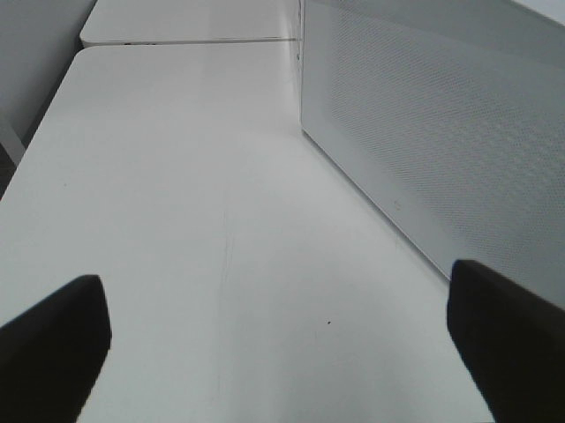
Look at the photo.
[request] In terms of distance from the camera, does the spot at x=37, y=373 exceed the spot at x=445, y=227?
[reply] No
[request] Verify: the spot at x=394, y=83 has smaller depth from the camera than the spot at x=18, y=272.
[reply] Yes
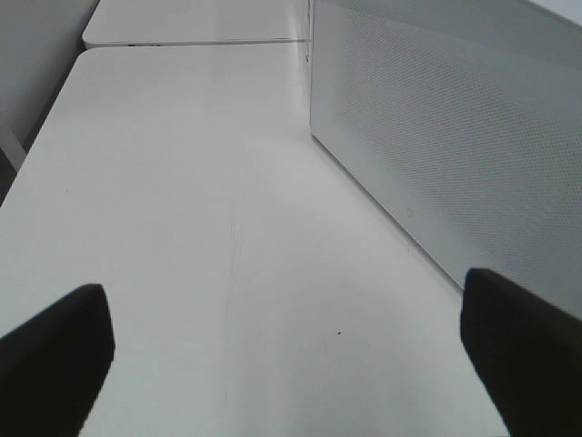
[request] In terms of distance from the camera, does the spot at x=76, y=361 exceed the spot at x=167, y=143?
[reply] No
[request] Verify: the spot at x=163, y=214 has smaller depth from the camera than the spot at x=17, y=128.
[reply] Yes
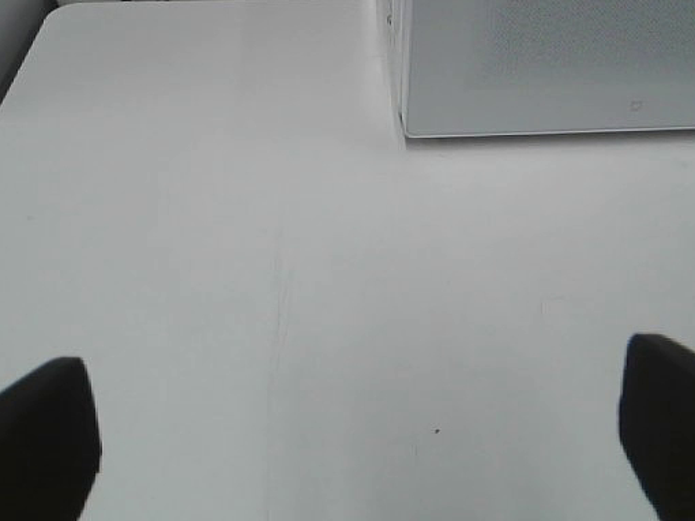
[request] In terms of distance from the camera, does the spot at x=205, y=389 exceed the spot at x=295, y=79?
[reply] No
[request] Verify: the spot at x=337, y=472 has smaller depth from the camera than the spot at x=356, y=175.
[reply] Yes
